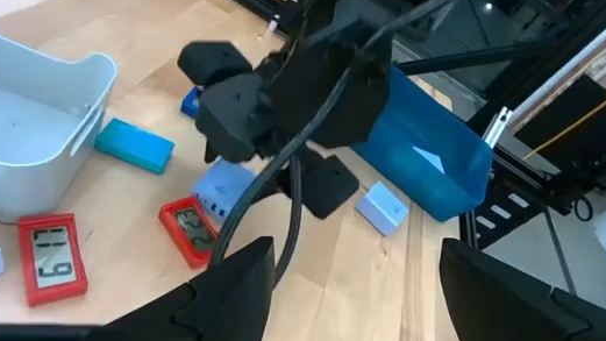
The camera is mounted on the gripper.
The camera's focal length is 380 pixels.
Q: Of the spot at (385, 308) and the spot at (198, 240), which has the smaller depth?
A: The spot at (198, 240), it seems.
Q: If I'm looking through this camera, how far away is the spot at (356, 127)?
A: Somewhere near 214 mm.
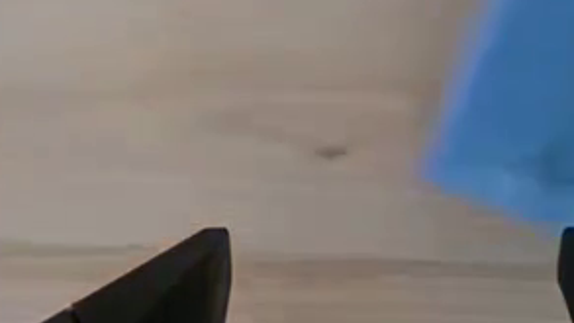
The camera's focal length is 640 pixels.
Q: Of the spot at (228, 0) and the spot at (212, 216), which has the smaller depth?
A: The spot at (228, 0), it seems.
Q: If I'm looking through this camera, how far away is the spot at (171, 153)?
A: Somewhere near 172 mm.
